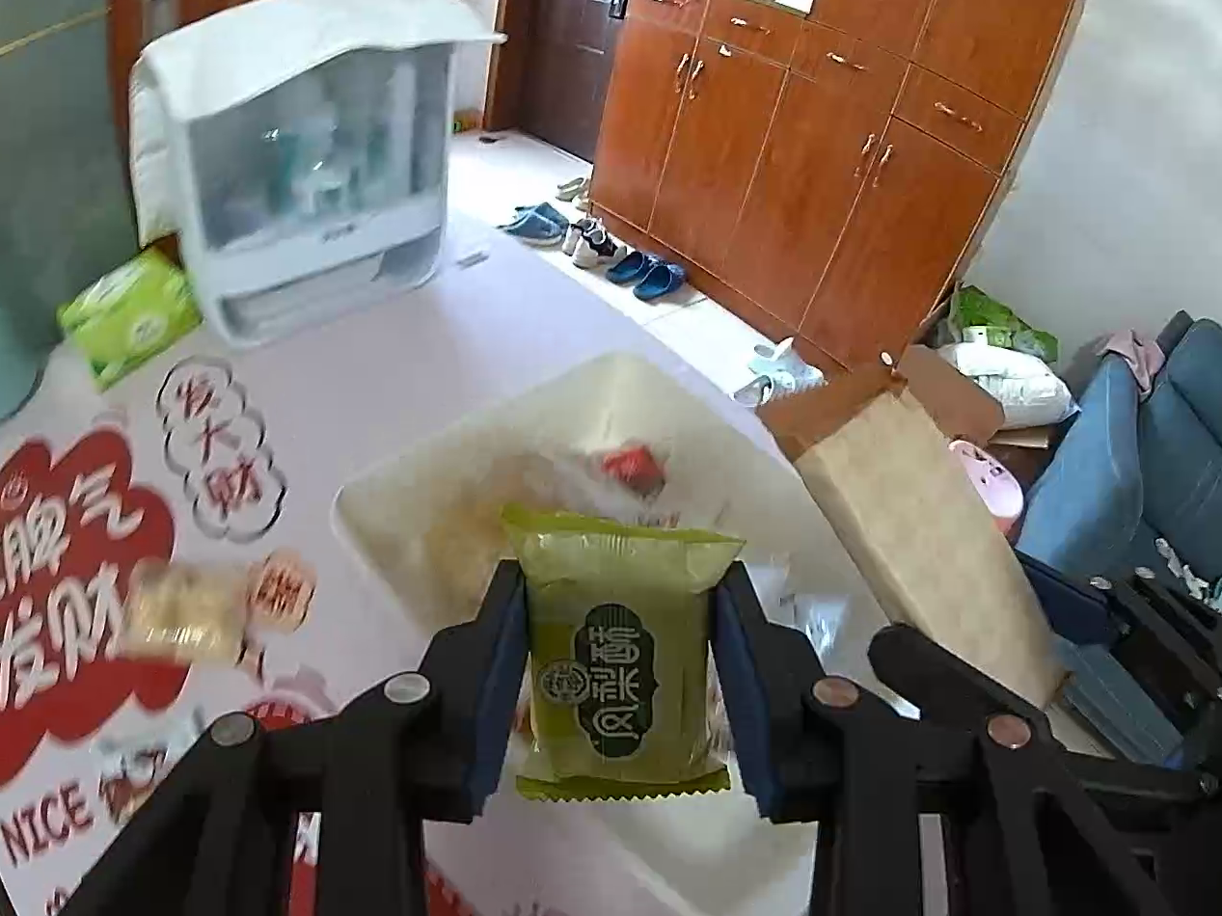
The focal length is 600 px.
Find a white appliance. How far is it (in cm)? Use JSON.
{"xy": [290, 121], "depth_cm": 35.9}
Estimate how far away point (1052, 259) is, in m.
1.36
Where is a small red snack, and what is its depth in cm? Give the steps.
Pixel: (634, 466)
Opposite edges: (613, 452), (665, 483)
Size in pixels = sqrt((665 - 613)**2 + (483 - 452)**2) = 61 px
True size ~ 4.2 cm
Depth = focal length * true size / size in pixels = 600 * 4.2 / 61 = 41.3 cm
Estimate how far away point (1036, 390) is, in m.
1.17
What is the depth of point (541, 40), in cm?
250.7
